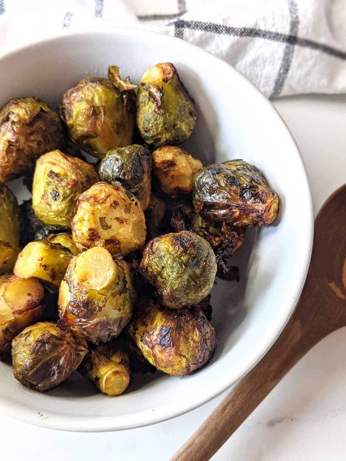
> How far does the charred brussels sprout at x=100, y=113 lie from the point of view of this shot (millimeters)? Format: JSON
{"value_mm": 276}
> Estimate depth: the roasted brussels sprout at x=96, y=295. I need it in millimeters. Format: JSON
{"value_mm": 243}
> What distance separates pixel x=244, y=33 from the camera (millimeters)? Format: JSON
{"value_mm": 331}
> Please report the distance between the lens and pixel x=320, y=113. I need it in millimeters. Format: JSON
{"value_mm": 342}
